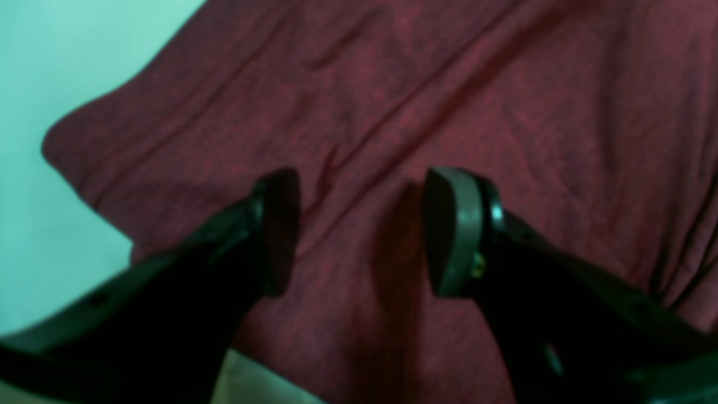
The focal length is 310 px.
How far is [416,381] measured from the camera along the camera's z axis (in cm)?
14.3

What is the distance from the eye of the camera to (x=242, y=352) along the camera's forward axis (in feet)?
0.451

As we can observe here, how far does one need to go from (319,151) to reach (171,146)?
0.060 m

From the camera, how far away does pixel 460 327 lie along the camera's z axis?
0.145m

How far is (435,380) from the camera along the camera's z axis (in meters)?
0.145

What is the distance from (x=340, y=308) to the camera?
0.141m

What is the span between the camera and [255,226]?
0.083 m

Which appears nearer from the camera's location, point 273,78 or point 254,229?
point 254,229

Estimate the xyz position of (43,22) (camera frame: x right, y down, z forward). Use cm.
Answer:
(-11.3, -6.4, 11.0)

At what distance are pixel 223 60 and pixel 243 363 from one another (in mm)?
129

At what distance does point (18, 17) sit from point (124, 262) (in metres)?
0.096

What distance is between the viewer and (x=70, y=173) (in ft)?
0.393

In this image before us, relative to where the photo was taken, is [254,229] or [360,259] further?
[360,259]

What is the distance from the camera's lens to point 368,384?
14.5 cm

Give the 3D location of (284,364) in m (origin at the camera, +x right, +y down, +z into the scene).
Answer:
(-0.034, 0.075, 0.140)

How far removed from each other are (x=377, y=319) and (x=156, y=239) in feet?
0.332

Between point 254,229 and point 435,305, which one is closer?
point 254,229

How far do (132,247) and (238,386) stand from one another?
0.077 meters

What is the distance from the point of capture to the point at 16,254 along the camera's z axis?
12.2 centimetres

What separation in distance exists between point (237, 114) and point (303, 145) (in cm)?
2.9

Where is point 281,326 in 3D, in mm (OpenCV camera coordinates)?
(-35, 56, 139)
